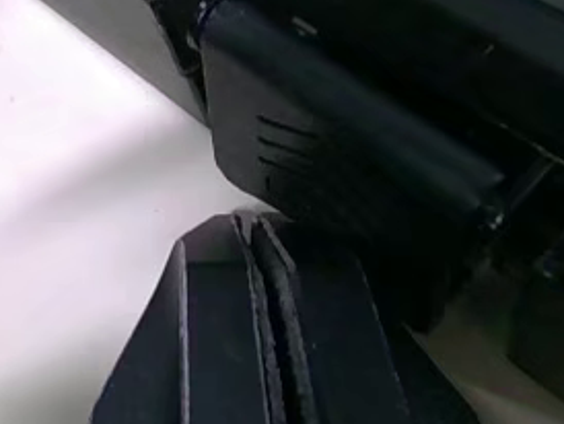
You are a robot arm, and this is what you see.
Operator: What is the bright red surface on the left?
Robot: The surface on the left is white, not red.
Operator: Tell me how far into the scene the spot @ (357, 140) sits, measured from the camera. [m]
Robot: Estimated at 0.068 metres.
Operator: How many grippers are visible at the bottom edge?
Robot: Just one
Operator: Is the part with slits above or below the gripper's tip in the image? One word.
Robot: Above
